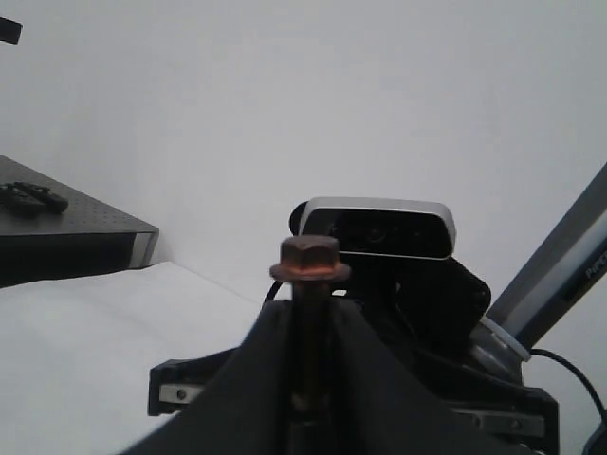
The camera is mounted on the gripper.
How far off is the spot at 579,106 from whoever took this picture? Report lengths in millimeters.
694 millimeters.
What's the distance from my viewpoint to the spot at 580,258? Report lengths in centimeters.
38.6 centimeters.
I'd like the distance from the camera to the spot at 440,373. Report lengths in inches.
8.2 inches.
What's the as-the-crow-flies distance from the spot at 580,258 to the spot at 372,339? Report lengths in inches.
14.3 inches.
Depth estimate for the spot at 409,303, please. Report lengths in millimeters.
246 millimeters.
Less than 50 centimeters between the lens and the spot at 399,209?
Yes.
